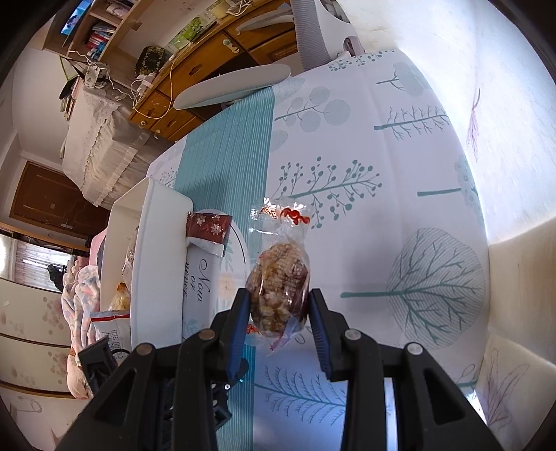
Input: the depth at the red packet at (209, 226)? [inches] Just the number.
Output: 10.5
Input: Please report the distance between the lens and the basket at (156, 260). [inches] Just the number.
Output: 9.7
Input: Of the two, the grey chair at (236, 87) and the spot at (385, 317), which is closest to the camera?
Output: spot at (385, 317)
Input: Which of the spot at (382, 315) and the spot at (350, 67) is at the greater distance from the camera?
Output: spot at (350, 67)
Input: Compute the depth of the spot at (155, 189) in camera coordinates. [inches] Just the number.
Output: 9.6
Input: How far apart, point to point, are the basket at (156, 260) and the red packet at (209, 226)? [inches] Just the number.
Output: 3.4
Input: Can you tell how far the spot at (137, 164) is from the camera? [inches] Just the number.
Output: 48.4
